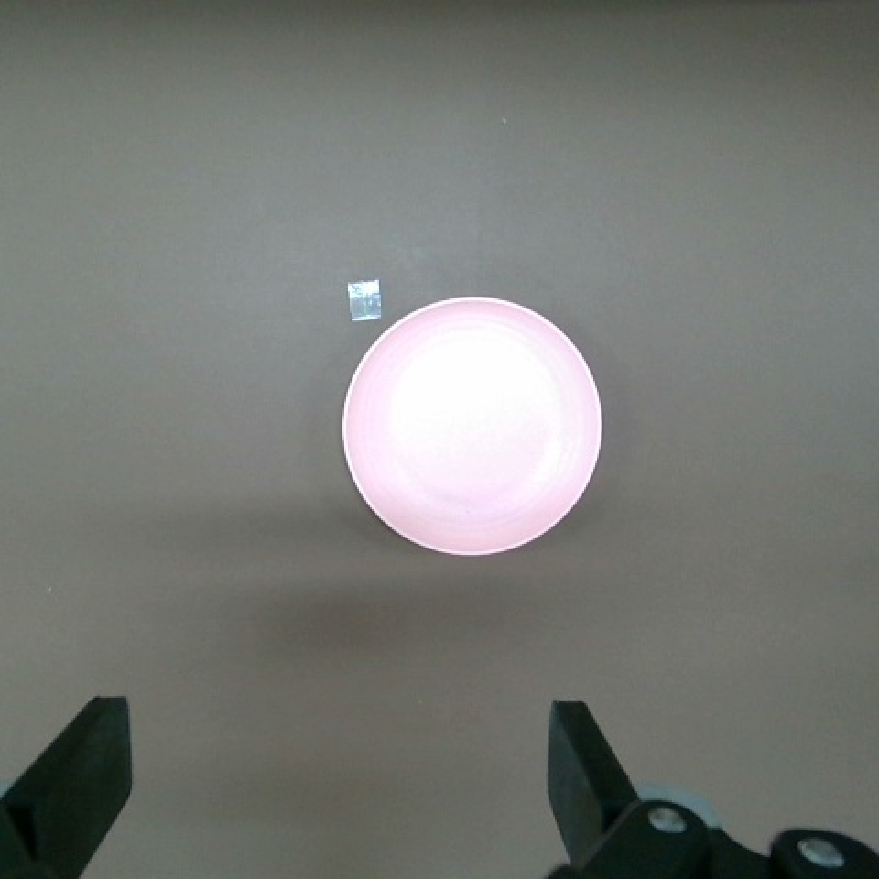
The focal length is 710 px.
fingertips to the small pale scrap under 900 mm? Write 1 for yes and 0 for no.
1
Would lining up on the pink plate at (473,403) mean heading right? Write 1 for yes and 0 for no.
1
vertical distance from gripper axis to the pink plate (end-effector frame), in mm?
62 mm up
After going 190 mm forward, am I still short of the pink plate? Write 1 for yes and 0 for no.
1
